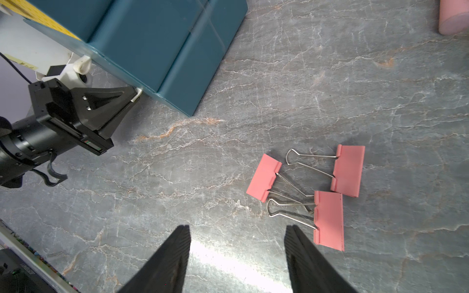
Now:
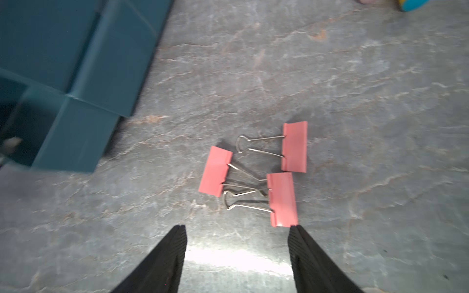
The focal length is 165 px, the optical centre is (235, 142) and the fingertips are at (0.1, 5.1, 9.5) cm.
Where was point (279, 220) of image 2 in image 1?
[323, 240]
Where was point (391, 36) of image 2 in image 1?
out of view
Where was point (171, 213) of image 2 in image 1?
[216, 207]
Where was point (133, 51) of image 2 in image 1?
[206, 62]
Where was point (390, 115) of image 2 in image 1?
[467, 155]
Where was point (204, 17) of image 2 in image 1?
[269, 37]
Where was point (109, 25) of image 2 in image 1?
[195, 41]
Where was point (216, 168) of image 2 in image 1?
[264, 175]
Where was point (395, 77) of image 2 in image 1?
out of view
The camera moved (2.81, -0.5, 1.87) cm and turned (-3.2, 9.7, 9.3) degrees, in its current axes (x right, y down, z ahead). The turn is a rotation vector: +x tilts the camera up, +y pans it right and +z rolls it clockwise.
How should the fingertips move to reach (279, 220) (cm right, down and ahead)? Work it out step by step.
Match in image 1: (323, 240)
Lens distortion: small
Corrected for the turn = (323, 240) rotated by (3.2, -9.7, -9.3) degrees = (300, 210)
Disparity in x = 300 - 279 = 21 px
Pixels from centre = 300 - 235 = 65 px
Depth = (focal length × move right - pixels from centre × move ahead) / disparity = (165 × 2.81 - 65 × 1.87) / 21 = (463.65 - 121.55) / 21 = 342.1 / 21 = 16.3 cm
Right of the camera ≈ 4.3 cm
Down from the camera ≈ 7.2 cm
From the fingertips = (right, down, depth) - fingertips = (4.3, 7.2, 16.3) - (0.1, 5.1, 9.5) = (4.2, 2.1, 6.8) cm
Is that point where the fingertips would close? no
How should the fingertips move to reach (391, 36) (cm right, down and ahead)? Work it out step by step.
Match in image 1: out of view, so can't triangulate
Estimated depth ≈ 19.0 cm
Right of the camera ≈ 18.1 cm
Down from the camera ≈ -11.5 cm
From the fingertips = (right, down, depth) - fingertips = (18.1, -11.5, 19.0) - (0.1, 5.1, 9.5) = (18.0, -16.6, 9.5) cm
Is that point where the fingertips would close? no
